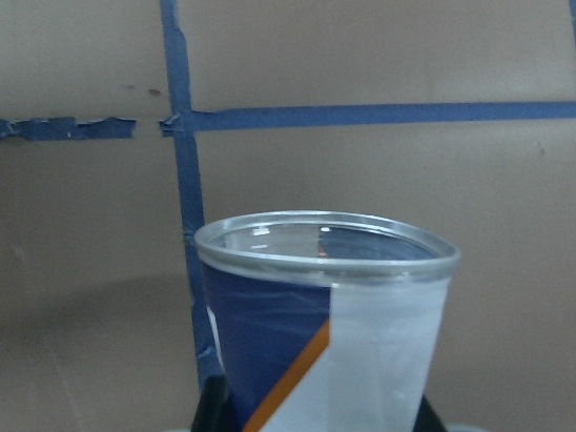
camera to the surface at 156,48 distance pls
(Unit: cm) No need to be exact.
22 centimetres.
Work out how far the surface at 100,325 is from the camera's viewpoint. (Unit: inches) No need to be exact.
8 inches.
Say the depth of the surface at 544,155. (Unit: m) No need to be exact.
0.28 metres.
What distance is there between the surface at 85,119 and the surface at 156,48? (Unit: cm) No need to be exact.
5 centimetres.
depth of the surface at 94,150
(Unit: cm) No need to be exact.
21 centimetres.
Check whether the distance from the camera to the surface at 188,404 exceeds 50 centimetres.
No.
